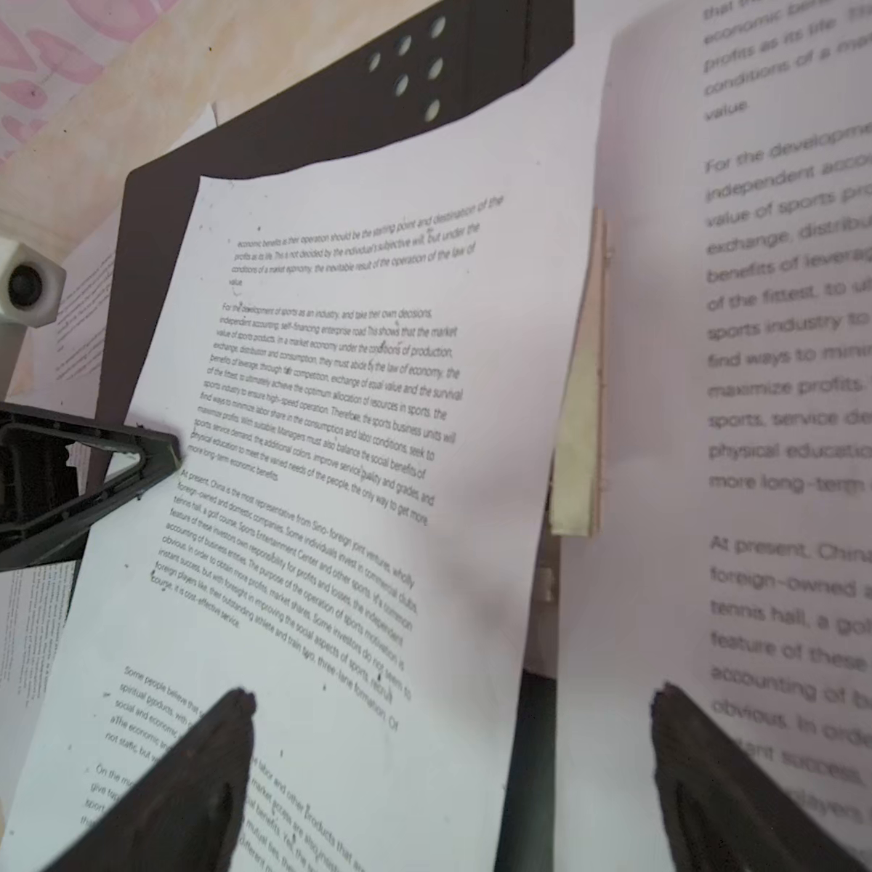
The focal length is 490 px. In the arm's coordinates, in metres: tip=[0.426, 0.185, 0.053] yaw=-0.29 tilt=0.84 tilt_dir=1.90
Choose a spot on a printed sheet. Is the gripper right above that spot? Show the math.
Printed sheet: pixel (328, 424)
Going straight down, the gripper lands at: (523, 670)
Error right in the picture ≈ -0.073 m
Error up in the picture ≈ 0.069 m
Picture right, in the arm's axes = (cos(yaw), sin(yaw)) = (cos(-0.29), sin(-0.29)) = (0.958, -0.286)
Picture up, in the arm's axes = (-sin(yaw), cos(yaw)) = (0.286, 0.958)
Move = error right · picture right + error up · picture up = -0.073 · (0.958, -0.286) + 0.069 · (0.286, 0.958) = (-0.050, 0.087) m
Goal = tip + move = (0.426, 0.185) + (-0.050, 0.087) = (0.376, 0.272) m
Length of the move = √((-0.050)² + 0.087²) = 0.100 m
Lined up (within 0.02 m)? 0.100 ≥ 0.02, so no
